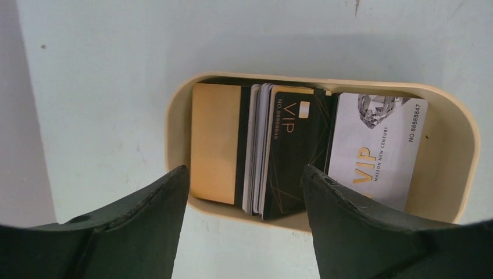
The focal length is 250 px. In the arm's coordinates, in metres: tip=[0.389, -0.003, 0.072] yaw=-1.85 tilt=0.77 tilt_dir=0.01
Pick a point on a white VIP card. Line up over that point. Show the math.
White VIP card: at (374, 148)
Where the gripper would land: (252, 163)
Offset right in the picture ≈ 0.079 m
Offset up in the picture ≈ 0.008 m
Picture right, in the arm's axes = (cos(yaw), sin(yaw)) = (cos(-1.85), sin(-1.85)) = (-0.276, -0.961)
Picture up, in the arm's axes = (-sin(yaw), cos(yaw)) = (0.961, -0.276)
Move = offset right × picture right + offset up × picture up = 0.079 × (-0.276, -0.961) + 0.008 × (0.961, -0.276) = (-0.014, -0.078) m
Goal = tip + move = (0.389, -0.003) + (-0.014, -0.078) = (0.375, -0.081) m
Length of the move = √((-0.014)² + (-0.078)²) = 0.079 m
Lined up to begin with (within 0.02 m)? 0.079 ≥ 0.02, so no
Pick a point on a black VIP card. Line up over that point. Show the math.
Black VIP card: at (296, 151)
Where the gripper would land: (252, 163)
Offset right in the picture ≈ 0.027 m
Offset up in the picture ≈ 0.007 m
Picture right, in the arm's axes = (cos(yaw), sin(yaw)) = (cos(-1.85), sin(-1.85)) = (-0.276, -0.961)
Picture up, in the arm's axes = (-sin(yaw), cos(yaw)) = (0.961, -0.276)
Move = offset right × picture right + offset up × picture up = 0.027 × (-0.276, -0.961) + 0.007 × (0.961, -0.276) = (-0.001, -0.028) m
Goal = tip + move = (0.389, -0.003) + (-0.001, -0.028) = (0.388, -0.031) m
Length of the move = √((-0.001)² + (-0.028)²) = 0.028 m
Lined up to begin with (within 0.02 m)? 0.028 ≥ 0.02, so no
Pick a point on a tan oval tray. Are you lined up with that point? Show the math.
Tan oval tray: at (459, 128)
Where the gripper would land: (252, 163)
Offset right in the picture ≈ 0.118 m
Offset up in the picture ≈ 0.024 m
Picture right, in the arm's axes = (cos(yaw), sin(yaw)) = (cos(-1.85), sin(-1.85)) = (-0.276, -0.961)
Picture up, in the arm's axes = (-sin(yaw), cos(yaw)) = (0.961, -0.276)
Move = offset right × picture right + offset up × picture up = 0.118 × (-0.276, -0.961) + 0.024 × (0.961, -0.276) = (-0.010, -0.120) m
Goal = tip + move = (0.389, -0.003) + (-0.010, -0.120) = (0.379, -0.123) m
Length of the move = √((-0.010)² + (-0.120)²) = 0.120 m
Lined up (within 0.02 m)? 0.120 ≥ 0.02, so no
